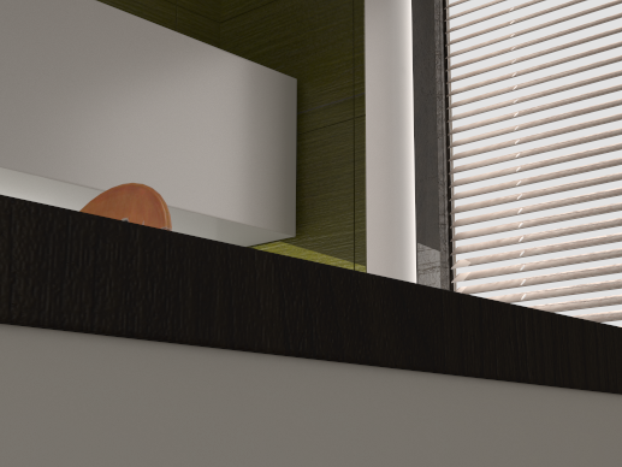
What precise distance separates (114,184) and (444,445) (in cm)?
180

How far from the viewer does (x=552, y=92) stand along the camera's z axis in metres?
2.53

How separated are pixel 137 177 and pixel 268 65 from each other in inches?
27.7

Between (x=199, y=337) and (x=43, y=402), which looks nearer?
(x=43, y=402)

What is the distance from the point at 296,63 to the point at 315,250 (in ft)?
1.76

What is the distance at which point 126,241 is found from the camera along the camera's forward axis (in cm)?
50

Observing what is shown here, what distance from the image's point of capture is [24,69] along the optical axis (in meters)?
2.25

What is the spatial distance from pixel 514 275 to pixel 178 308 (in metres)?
11.0

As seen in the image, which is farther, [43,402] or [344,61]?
[344,61]

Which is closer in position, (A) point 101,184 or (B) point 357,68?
(A) point 101,184

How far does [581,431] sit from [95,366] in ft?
1.41

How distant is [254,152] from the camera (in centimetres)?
270

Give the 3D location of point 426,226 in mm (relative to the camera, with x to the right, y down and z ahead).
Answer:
(293, -17, 2689)

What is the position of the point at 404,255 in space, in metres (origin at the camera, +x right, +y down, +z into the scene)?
(0.24, 0.06, 2.72)

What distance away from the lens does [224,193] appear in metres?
2.60

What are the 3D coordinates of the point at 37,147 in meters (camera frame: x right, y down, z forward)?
(-0.56, -0.18, 2.24)

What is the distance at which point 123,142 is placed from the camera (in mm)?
2401

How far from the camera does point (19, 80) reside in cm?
223

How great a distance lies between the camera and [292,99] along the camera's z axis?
2.83 meters

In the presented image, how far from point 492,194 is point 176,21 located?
878 cm

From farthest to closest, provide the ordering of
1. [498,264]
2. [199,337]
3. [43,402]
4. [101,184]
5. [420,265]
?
[498,264] > [420,265] > [101,184] > [199,337] > [43,402]

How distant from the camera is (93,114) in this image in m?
2.35

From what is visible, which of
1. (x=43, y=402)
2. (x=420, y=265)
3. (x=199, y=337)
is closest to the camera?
(x=43, y=402)
